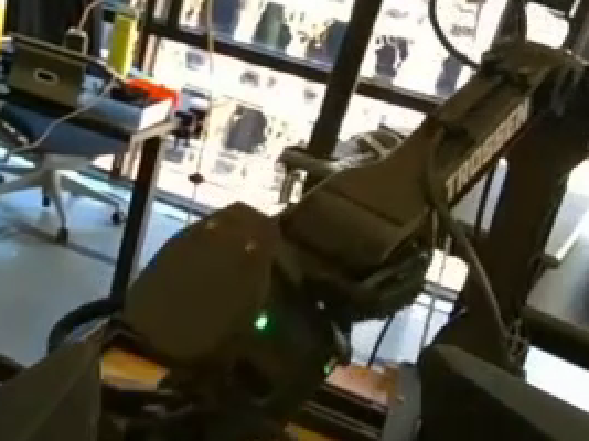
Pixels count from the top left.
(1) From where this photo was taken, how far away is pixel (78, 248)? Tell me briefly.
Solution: About 308cm from the camera.
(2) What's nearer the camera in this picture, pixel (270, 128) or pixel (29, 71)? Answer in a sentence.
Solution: I'd say pixel (29, 71).
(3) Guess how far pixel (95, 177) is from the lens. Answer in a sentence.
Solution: Pixel (95, 177) sits about 360cm away.
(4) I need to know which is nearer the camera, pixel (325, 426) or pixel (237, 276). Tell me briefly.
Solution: Pixel (237, 276), it seems.
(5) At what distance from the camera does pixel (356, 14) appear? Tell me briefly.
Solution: Roughly 122cm.
